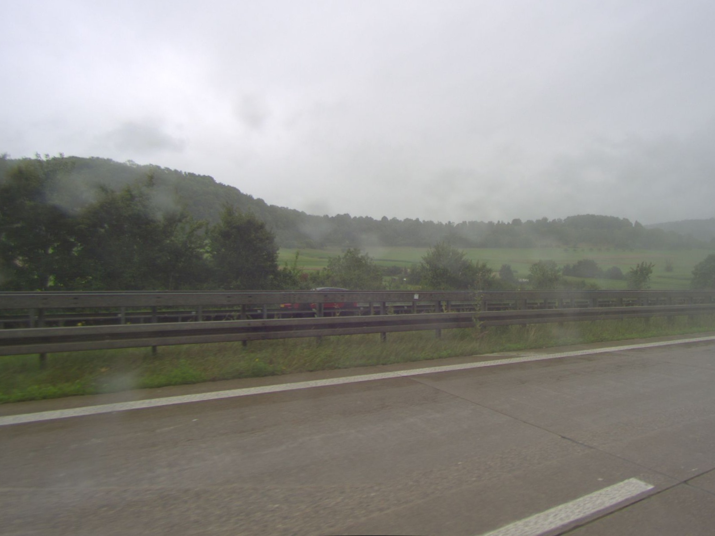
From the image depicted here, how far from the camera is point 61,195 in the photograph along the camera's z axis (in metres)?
25.6

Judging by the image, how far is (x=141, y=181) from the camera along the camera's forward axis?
29311 mm

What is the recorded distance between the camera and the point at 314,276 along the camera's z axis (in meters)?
35.2

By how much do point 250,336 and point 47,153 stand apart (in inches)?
1029

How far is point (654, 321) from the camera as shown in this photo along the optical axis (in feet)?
39.9

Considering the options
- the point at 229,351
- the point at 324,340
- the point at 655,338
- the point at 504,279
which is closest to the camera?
the point at 229,351

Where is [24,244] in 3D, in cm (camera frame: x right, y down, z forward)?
(-1959, -133, 2679)

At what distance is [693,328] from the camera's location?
12.4 metres

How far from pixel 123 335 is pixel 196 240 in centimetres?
2537

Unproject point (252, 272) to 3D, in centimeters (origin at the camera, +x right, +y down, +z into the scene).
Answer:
(-763, 33, 3237)

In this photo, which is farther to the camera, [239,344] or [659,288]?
[659,288]

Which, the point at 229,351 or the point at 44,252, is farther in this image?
the point at 44,252

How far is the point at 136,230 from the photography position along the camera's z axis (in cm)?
2911

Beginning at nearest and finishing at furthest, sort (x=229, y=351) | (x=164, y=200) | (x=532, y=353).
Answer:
(x=229, y=351) → (x=532, y=353) → (x=164, y=200)

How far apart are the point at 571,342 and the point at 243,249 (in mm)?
25235

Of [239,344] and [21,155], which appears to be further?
[21,155]

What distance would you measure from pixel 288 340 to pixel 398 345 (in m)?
1.94

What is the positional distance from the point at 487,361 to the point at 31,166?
29872 mm

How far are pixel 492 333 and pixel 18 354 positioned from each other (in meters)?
8.04

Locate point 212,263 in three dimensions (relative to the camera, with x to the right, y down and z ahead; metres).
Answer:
(-10.05, -0.28, 30.95)

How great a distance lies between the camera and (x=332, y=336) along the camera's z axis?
794cm

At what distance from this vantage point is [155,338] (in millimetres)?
6372

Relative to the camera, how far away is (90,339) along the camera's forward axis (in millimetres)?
5995
